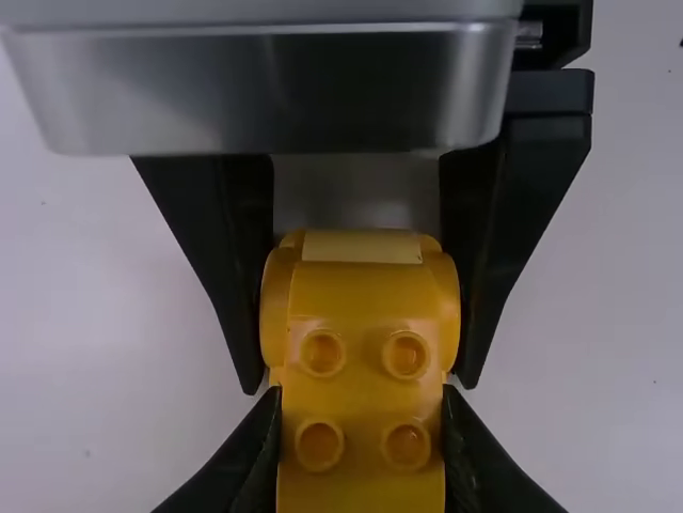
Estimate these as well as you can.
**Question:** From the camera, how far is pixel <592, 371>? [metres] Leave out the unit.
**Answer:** 0.139

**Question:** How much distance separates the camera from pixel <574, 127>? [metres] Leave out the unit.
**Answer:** 0.086

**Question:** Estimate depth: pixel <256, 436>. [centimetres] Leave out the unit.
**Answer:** 7.0

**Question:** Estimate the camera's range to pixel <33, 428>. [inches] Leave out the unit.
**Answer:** 5.2

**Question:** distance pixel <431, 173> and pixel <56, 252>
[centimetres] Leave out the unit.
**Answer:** 13.8

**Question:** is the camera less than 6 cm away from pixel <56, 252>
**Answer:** Nope

